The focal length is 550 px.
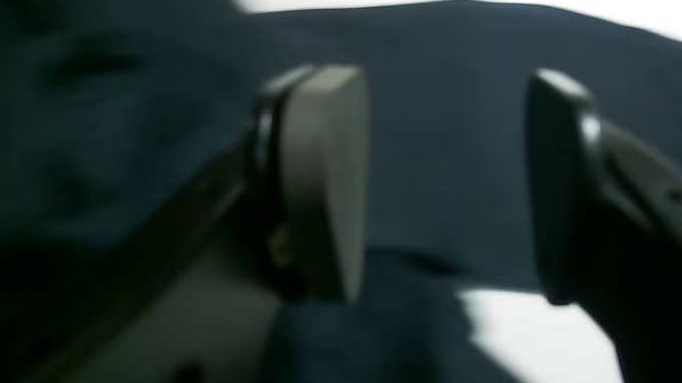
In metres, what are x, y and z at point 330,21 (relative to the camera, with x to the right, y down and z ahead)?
(-0.003, -0.068, 0.220)

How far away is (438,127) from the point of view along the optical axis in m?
0.21

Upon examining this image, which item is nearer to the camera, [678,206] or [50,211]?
[678,206]

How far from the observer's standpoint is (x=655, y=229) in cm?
6.7

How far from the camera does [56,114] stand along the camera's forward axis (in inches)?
8.92

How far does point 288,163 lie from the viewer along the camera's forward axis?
0.09 m

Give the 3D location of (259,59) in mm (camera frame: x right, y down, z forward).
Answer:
(-30, -51, 219)

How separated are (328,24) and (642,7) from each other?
0.13m

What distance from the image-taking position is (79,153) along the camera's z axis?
0.729 ft

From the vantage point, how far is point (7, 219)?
22.2 cm

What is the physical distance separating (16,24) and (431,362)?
0.667 feet

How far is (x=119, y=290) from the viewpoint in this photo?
0.230ft

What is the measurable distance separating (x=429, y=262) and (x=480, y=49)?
0.09m

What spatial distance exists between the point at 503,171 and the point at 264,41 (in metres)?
0.11

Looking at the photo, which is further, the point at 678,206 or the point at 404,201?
the point at 404,201

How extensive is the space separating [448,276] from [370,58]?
89 millimetres

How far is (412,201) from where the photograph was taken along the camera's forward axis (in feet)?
0.67

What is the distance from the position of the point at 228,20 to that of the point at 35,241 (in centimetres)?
10.6

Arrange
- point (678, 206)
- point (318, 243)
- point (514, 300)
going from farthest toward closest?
point (514, 300), point (318, 243), point (678, 206)

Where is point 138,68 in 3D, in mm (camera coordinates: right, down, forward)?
(-75, -48, 225)

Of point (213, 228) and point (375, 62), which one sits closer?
point (213, 228)

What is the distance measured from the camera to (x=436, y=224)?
0.20 meters

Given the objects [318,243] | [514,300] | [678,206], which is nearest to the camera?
[678,206]
